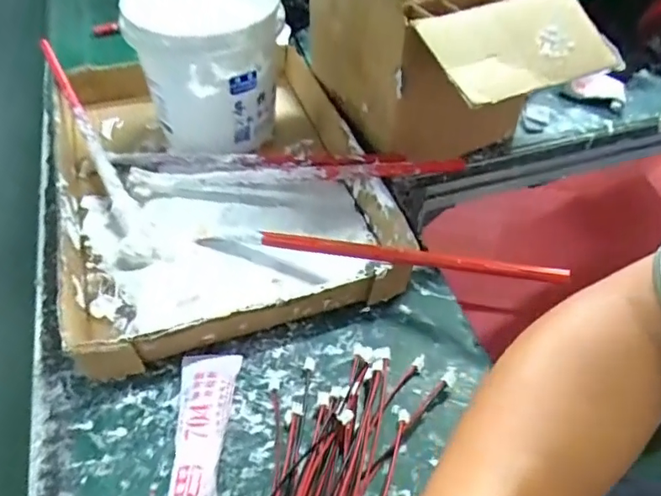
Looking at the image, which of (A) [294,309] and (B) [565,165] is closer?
(A) [294,309]

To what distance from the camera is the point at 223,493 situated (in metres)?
0.293

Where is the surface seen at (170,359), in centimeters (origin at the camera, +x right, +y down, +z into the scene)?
(-10.6, 7.4, 34.6)

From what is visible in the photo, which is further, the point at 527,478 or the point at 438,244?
the point at 438,244

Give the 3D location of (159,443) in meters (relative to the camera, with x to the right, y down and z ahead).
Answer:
(-0.101, 0.115, 0.309)

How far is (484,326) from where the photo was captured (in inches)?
32.14

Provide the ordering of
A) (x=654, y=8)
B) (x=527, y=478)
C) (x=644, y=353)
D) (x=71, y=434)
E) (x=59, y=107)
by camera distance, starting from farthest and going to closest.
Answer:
1. (x=654, y=8)
2. (x=59, y=107)
3. (x=71, y=434)
4. (x=644, y=353)
5. (x=527, y=478)

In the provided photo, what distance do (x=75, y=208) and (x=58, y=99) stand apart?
130mm

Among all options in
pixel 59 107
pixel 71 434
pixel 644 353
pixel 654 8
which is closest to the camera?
pixel 644 353

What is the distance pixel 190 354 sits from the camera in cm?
34.5

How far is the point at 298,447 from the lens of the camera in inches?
12.02

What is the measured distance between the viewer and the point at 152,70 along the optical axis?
41.9 centimetres

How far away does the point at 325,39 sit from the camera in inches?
18.36

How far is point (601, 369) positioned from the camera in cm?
24.8

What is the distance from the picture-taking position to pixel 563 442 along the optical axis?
23.3cm

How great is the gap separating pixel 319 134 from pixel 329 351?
0.244m

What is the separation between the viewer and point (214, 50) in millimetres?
393

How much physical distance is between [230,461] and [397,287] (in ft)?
0.532

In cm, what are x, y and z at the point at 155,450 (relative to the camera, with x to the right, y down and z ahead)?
(-10.3, 11.9, 30.7)

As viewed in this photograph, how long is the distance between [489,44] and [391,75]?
0.085 metres

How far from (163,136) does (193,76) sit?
0.338 feet

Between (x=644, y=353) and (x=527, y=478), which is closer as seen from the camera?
(x=527, y=478)

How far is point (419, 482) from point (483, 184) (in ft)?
0.978
